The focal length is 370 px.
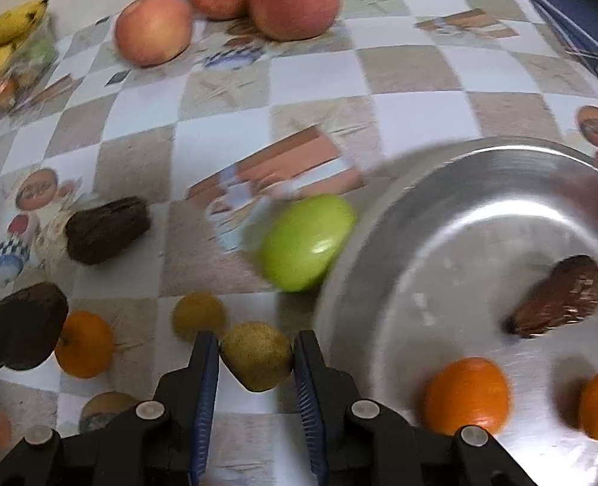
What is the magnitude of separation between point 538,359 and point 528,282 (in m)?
0.041

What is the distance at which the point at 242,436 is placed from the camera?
155 millimetres

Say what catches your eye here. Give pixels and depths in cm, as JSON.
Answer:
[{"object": "yellow-brown fruit", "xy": [257, 355], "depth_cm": 11.7}, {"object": "small yellow fruit", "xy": [198, 313], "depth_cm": 16.4}, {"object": "date", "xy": [558, 297], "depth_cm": 13.8}]

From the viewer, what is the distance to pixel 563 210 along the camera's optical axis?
0.173 metres

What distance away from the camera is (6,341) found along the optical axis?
0.094 metres

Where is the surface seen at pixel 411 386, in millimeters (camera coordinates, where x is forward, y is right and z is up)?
(155, 54, -66)

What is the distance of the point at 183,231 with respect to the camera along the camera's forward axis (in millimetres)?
206

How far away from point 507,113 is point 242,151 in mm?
177

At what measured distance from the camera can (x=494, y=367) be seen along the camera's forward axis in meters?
0.133

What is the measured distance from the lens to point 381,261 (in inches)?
6.46

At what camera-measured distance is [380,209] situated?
0.528ft

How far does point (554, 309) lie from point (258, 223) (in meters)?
0.161

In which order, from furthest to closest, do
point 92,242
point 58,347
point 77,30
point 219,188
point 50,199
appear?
point 77,30 → point 50,199 → point 219,188 → point 92,242 → point 58,347

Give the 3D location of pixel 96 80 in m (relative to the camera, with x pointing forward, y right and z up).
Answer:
(0.292, -0.192, 0.162)

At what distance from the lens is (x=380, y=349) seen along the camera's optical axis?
0.531 ft

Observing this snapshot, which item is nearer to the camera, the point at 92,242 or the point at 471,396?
the point at 471,396

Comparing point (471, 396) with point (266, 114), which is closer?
point (471, 396)

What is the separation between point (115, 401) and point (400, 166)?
206 millimetres
